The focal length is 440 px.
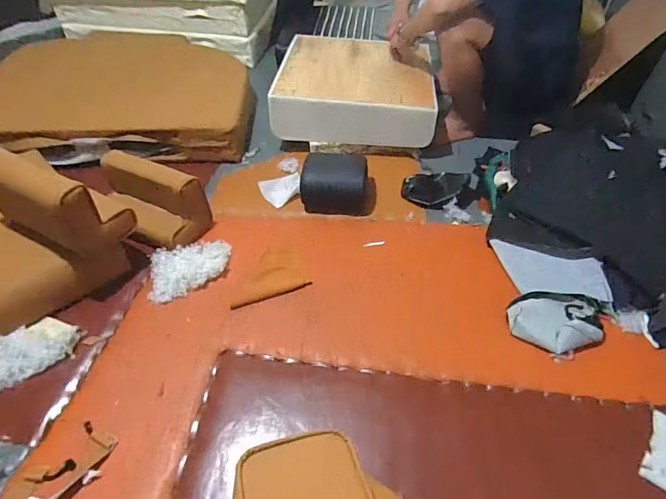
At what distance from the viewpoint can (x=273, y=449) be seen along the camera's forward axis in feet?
1.89

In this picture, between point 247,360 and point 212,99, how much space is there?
57.22 inches

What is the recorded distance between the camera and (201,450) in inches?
32.27

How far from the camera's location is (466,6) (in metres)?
1.18

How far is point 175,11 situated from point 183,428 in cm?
185.6

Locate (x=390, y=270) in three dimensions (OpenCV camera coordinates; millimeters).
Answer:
(151, 53, 1107)

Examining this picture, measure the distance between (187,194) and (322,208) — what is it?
0.35m

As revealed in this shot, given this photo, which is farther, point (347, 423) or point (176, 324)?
point (176, 324)

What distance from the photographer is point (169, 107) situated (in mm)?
2032

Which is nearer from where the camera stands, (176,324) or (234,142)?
(176,324)

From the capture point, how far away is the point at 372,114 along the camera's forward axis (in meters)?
1.34

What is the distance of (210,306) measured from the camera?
103.6cm

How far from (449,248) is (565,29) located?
0.80 meters

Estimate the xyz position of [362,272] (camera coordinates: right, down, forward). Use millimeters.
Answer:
(79, 58, 1101)

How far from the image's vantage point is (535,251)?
1009 mm

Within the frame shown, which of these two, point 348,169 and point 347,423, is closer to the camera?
point 347,423

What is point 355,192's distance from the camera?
1231mm

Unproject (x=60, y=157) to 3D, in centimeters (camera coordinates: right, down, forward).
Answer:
(-80.6, -27.4, 138.4)

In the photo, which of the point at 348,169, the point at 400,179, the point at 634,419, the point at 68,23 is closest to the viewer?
the point at 634,419

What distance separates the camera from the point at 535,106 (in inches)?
55.65

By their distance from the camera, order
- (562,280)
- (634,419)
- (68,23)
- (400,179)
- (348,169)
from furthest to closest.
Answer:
1. (68,23)
2. (400,179)
3. (348,169)
4. (562,280)
5. (634,419)

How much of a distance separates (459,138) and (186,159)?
917 millimetres

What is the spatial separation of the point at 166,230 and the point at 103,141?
0.55 m
